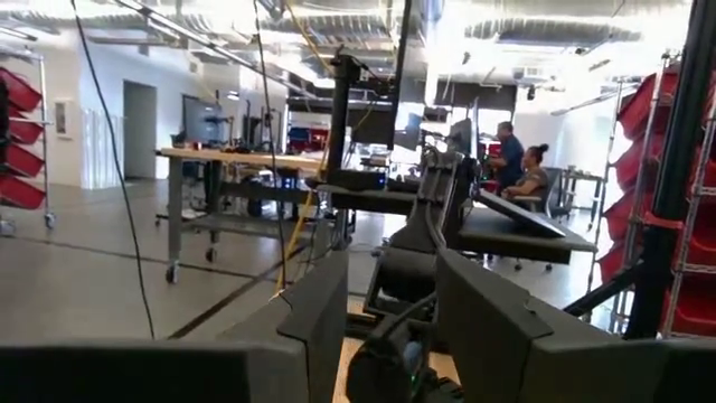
Input: Can you tell me which is farther away, the spot at pixel (565, 195) or the spot at pixel (622, 212)?
Output: The spot at pixel (565, 195)
Input: Pick the farther one: the spot at pixel (651, 176) or the spot at pixel (227, 385).
Output: The spot at pixel (651, 176)
Input: Distance of the spot at pixel (509, 76) from the lens?
Output: 5.00 meters
